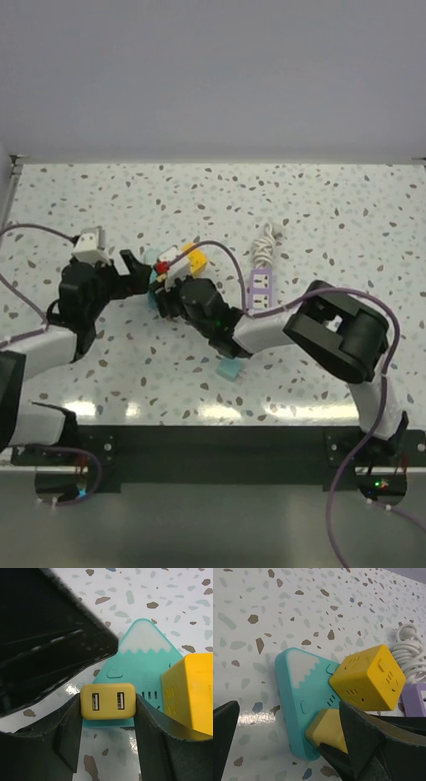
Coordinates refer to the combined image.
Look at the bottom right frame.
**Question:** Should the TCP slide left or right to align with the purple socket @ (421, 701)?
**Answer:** Right.

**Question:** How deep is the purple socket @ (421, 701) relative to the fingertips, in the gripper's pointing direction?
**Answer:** 3.2 in.

